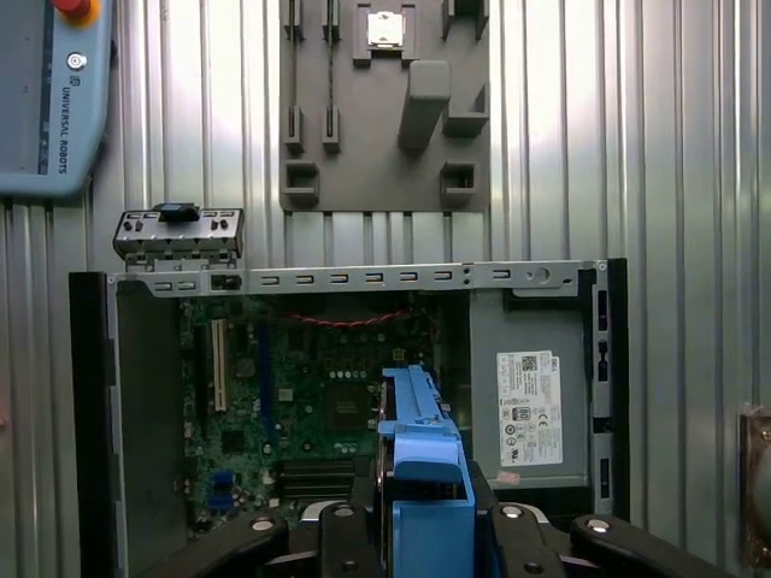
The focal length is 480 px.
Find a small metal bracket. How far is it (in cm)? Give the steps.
Location: (170, 237)
Opposite edges: (115, 237), (241, 237)
Apparent size = 241 - 115 = 126 px
Actual size: about 9.0 cm
Distance = focal length * actual size / apparent size = 480 * 9.0 / 126 = 34.3 cm
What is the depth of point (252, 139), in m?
0.470
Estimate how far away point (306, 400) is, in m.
0.458
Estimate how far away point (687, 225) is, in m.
0.479
